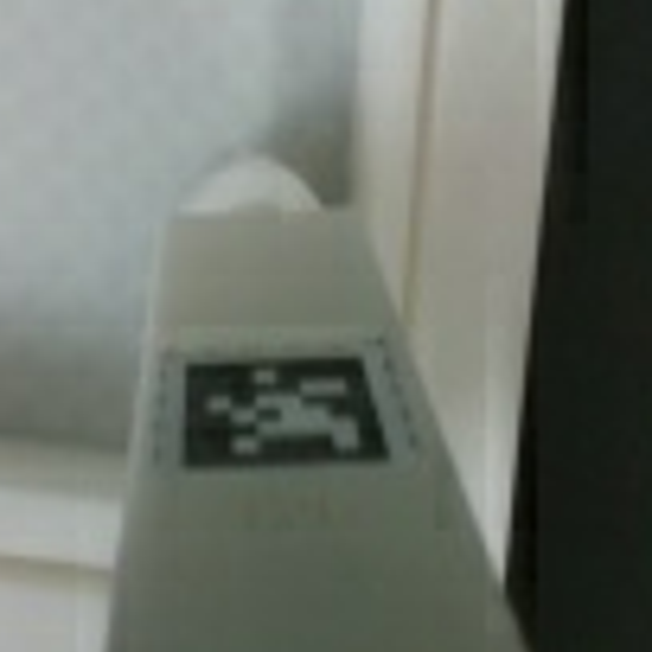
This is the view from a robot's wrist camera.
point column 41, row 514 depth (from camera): 16.5 cm
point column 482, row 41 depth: 17.7 cm
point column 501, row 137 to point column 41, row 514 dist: 8.7 cm
